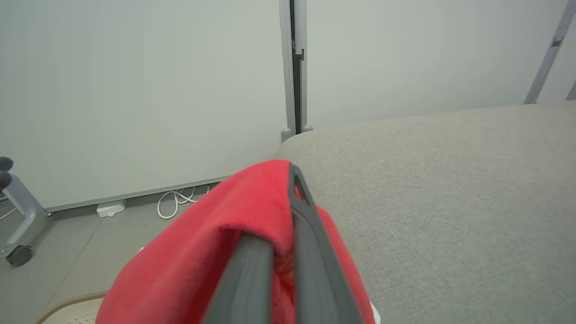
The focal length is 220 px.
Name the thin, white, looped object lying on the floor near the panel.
A cable
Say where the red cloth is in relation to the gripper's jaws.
Between the jaws
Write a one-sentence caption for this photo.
A gripper holds a red cloth beside a grey surface, with white panels in the background.
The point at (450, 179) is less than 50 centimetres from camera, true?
Yes
